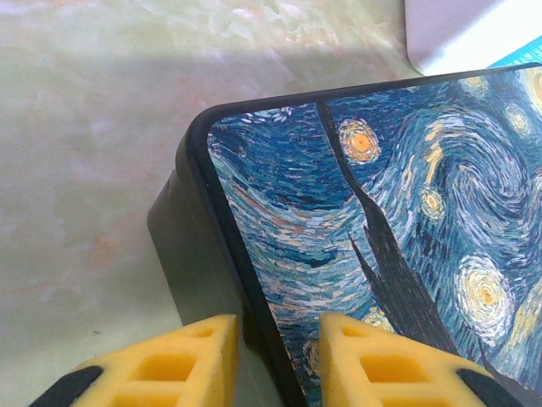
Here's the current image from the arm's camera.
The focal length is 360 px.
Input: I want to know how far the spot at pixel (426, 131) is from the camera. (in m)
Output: About 0.137 metres
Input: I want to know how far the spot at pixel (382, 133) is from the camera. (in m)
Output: About 0.125 metres
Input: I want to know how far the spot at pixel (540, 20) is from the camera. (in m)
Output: About 0.231 metres
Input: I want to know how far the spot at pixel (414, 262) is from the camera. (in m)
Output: About 0.116 metres
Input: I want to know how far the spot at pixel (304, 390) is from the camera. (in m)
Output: About 0.084 metres
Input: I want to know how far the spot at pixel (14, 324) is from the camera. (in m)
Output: About 0.132 metres
